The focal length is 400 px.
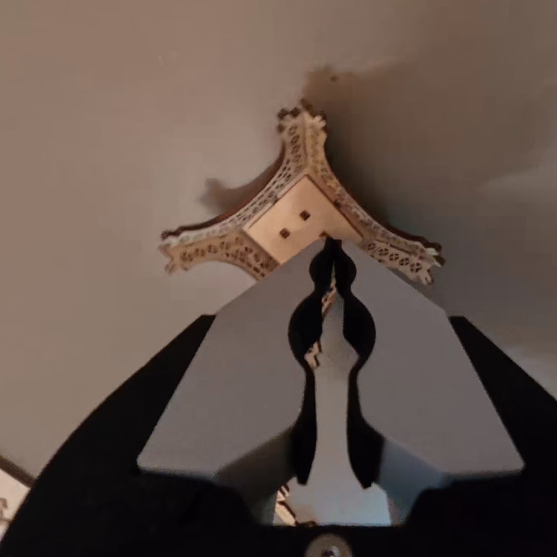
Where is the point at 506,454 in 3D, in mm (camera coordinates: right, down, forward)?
(38, 29, 61)

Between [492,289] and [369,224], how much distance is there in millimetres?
71

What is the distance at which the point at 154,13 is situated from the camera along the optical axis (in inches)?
5.39

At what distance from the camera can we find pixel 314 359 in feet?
0.629

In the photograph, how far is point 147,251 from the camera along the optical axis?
180 millimetres

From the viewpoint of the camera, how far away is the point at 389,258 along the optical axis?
0.468 ft

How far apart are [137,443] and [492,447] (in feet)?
0.196

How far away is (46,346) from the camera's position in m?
0.212

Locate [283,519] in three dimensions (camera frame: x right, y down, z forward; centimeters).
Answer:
(0.6, 15.8, 26.2)

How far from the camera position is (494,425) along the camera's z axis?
66 millimetres

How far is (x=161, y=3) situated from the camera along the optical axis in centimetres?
13.5

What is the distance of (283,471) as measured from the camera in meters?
0.072

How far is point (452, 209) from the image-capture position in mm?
153

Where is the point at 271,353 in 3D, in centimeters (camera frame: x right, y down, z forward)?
(0.0, 1.6, 8.7)
